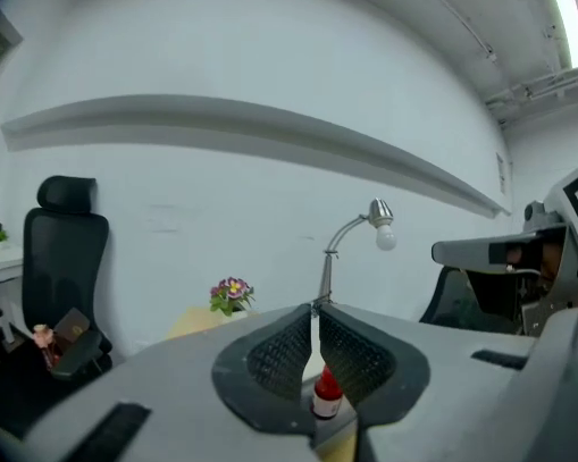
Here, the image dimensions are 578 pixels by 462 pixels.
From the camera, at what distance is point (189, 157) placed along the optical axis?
66.6 cm

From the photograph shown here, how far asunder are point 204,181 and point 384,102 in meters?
0.98

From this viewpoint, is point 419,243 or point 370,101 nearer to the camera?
point 370,101

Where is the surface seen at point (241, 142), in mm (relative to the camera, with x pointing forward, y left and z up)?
(708, 221, 390)

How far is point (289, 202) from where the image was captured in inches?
30.22

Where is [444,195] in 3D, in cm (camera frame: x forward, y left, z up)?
(102.3, -123.7, 27.3)

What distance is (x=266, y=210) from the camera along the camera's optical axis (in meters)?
0.75

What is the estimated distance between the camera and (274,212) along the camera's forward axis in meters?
0.76

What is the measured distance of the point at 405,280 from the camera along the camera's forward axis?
0.96 metres

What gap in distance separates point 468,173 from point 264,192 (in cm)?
158.0

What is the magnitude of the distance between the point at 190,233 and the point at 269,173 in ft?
1.40

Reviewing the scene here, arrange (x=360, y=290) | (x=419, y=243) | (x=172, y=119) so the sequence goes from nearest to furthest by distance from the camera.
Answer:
(x=172, y=119)
(x=360, y=290)
(x=419, y=243)

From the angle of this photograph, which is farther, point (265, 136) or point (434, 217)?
point (434, 217)

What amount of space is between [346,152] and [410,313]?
47.38 inches

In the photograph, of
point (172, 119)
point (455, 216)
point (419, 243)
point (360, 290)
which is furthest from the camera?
point (455, 216)

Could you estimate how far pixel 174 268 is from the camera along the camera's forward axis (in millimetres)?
680

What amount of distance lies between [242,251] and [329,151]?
2.091 ft

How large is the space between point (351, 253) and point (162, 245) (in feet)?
2.90

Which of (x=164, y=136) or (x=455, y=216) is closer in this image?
(x=164, y=136)

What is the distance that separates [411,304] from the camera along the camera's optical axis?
99.8 cm

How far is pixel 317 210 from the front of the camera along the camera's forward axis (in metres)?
0.80

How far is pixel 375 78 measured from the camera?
26.46 inches

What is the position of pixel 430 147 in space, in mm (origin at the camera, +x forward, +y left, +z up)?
(770, -864, 521)
